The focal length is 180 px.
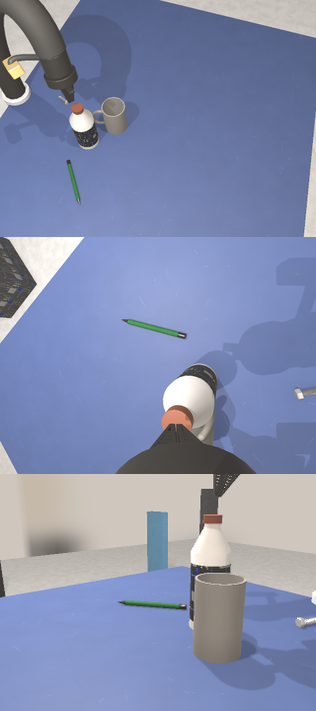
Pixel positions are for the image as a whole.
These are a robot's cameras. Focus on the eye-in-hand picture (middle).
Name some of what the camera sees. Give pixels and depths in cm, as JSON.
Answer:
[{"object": "pen", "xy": [156, 328], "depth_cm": 36.1}, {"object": "bottle", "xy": [191, 397], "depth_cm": 20.2}, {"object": "bolt", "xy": [304, 393], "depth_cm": 28.7}]

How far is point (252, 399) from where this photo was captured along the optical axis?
0.325 metres

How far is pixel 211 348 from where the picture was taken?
340mm

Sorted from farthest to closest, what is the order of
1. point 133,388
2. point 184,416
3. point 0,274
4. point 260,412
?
point 0,274, point 133,388, point 260,412, point 184,416

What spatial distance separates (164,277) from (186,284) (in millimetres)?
45

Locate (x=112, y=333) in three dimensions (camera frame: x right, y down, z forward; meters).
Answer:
(-0.102, -0.050, 0.409)

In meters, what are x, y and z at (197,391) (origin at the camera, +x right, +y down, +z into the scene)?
(0.046, 0.042, 0.211)

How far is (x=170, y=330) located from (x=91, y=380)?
0.234 meters

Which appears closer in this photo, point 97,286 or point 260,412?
point 260,412

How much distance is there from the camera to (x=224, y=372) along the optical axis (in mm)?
337

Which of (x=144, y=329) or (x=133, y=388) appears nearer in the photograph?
(x=144, y=329)

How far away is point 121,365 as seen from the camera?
0.410 metres

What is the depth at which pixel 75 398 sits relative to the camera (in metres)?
0.467

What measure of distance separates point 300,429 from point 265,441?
0.196 ft

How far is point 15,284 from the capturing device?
4.007 feet

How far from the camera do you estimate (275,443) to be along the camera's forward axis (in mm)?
320

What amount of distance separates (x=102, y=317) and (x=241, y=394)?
1.091 feet

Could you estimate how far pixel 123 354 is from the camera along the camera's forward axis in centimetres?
40.5
